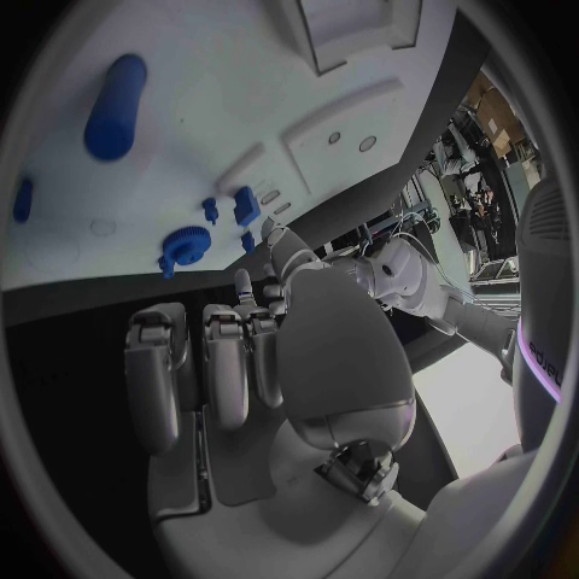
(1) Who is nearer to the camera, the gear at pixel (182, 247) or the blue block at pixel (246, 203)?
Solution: blue block
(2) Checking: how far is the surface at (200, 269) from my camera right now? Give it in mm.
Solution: 280
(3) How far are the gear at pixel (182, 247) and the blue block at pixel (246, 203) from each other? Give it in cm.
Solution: 9.3
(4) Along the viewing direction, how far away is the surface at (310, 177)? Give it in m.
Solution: 0.170
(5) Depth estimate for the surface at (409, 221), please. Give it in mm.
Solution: 1245
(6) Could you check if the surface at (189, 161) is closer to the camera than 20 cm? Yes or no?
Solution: yes
